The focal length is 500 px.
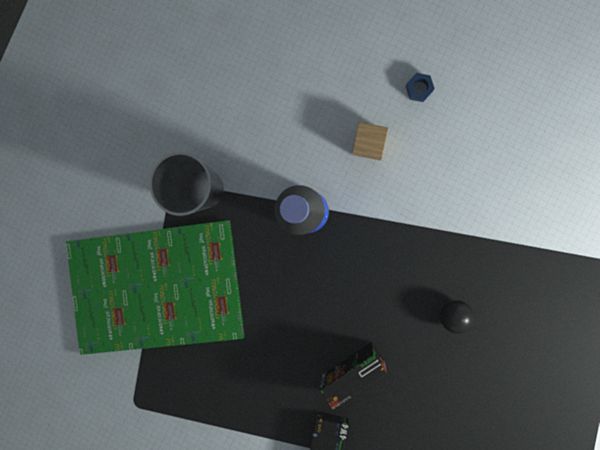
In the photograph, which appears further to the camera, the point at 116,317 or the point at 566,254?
the point at 116,317

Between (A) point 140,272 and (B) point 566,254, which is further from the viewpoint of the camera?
(A) point 140,272

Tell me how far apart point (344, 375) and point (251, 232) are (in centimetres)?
22.9

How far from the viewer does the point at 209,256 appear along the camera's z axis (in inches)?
27.52

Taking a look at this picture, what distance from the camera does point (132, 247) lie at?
711 mm

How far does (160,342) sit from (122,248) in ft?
0.470

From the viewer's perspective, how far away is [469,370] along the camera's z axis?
0.671 meters

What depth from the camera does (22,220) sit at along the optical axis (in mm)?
741

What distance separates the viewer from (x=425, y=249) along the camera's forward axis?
2.219ft

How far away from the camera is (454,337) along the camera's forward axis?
0.673 metres

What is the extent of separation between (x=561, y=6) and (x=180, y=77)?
1.701 feet

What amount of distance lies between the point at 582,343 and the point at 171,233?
0.569 meters

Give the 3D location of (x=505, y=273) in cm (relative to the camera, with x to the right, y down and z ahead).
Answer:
(27.2, 6.4, 66.5)

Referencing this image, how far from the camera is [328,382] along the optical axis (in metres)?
0.634

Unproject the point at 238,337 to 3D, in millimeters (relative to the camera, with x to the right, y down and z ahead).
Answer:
(-86, 155, 696)

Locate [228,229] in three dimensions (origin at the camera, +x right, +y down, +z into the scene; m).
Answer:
(-0.099, 0.006, 0.696)

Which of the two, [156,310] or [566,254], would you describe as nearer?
[566,254]

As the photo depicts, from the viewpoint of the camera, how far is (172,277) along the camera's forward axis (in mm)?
705

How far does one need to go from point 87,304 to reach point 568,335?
0.659 meters

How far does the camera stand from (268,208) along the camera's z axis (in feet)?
2.295

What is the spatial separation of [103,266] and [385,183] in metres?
0.414
